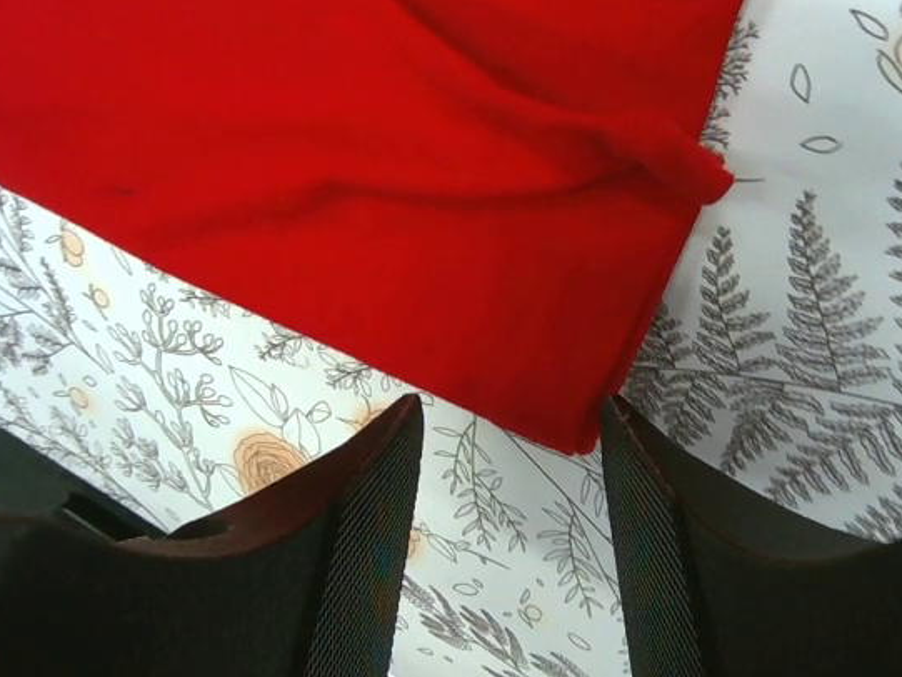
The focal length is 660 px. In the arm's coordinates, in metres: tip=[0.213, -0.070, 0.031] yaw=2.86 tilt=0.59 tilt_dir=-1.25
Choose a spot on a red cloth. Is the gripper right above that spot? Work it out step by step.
Red cloth: pixel (405, 134)
Spot straight below the gripper: (536, 373)
Error right in the picture: about -0.034 m
Error up in the picture: about 0.057 m
Picture right, in the arm's axes = (cos(yaw), sin(yaw)) = (cos(2.86), sin(2.86)) = (-0.961, 0.278)
Picture up, in the arm's axes = (-sin(yaw), cos(yaw)) = (-0.278, -0.961)
Move = error right * picture right + error up * picture up = -0.034 * (-0.961, 0.278) + 0.057 * (-0.278, -0.961) = (0.017, -0.064) m
Goal = tip + move = (0.213, -0.070) + (0.017, -0.064) = (0.230, -0.134) m
Length of the move = sqrt(0.017^2 + (-0.064)^2) = 0.066 m
Lined up (within 0.02 m)? 0.066 >= 0.02, so no
